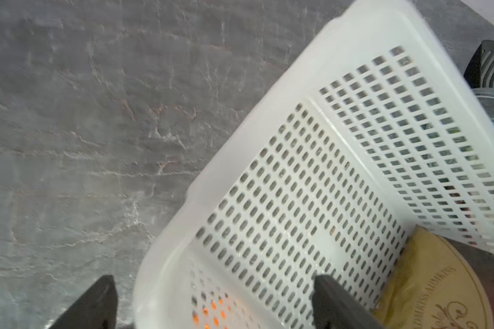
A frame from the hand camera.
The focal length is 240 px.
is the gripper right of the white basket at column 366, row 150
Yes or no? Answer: no
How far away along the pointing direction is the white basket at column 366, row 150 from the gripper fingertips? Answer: 15.5 cm
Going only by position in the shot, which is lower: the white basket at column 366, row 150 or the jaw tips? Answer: the jaw tips
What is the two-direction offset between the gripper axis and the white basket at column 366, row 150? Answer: 15.5 cm right and 2.3 cm down
